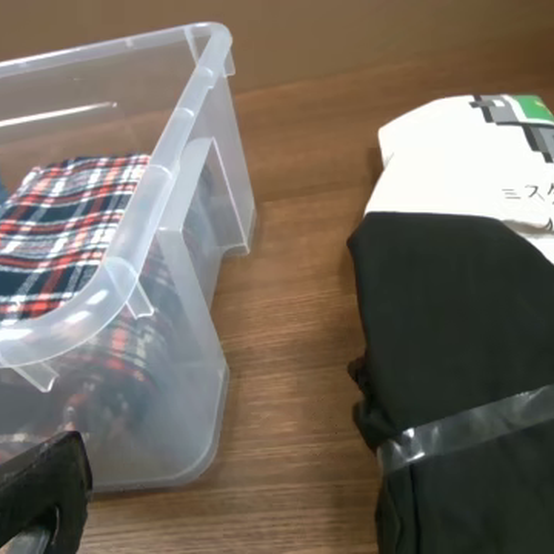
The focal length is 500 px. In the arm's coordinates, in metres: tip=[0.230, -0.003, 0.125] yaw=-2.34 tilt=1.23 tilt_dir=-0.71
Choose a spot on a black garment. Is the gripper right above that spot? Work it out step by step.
Black garment: pixel (502, 339)
Spot straight below the gripper: below the picture
Offset right in the picture ~ 0.053 m
Offset up in the picture ~ 0.086 m
Picture right, in the arm's axes = (cos(yaw), sin(yaw)) = (cos(-2.34), sin(-2.34)) = (-0.696, -0.718)
Picture up, in the arm's axes = (-sin(yaw), cos(yaw)) = (0.718, -0.696)
Move = offset right * picture right + offset up * picture up = 0.053 * (-0.696, -0.718) + 0.086 * (0.718, -0.696) = (0.025, -0.098) m
New position = tip + move = (0.230, -0.003) + (0.025, -0.098) = (0.255, -0.101) m
Length of the move = sqrt(0.025**2 + (-0.098)**2) = 0.101 m
Lined up (within 0.02 m)? 0.101 >= 0.02, so no
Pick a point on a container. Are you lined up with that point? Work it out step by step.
Container: pixel (185, 200)
Spot straight below the gripper: below the picture
Offset right in the picture ~ -0.078 m
Offset up in the picture ~ 0.141 m
Picture right, in the arm's axes = (cos(yaw), sin(yaw)) = (cos(-2.34), sin(-2.34)) = (-0.696, -0.718)
Picture up, in the arm's axes = (-sin(yaw), cos(yaw)) = (0.718, -0.696)
Move = offset right * picture right + offset up * picture up = -0.078 * (-0.696, -0.718) + 0.141 * (0.718, -0.696) = (0.156, -0.042) m
New position = tip + move = (0.230, -0.003) + (0.156, -0.042) = (0.386, -0.045) m
Length of the move = sqrt(0.156**2 + (-0.042)**2) = 0.162 m
Lined up (within 0.02 m)? 0.162 >= 0.02, so no
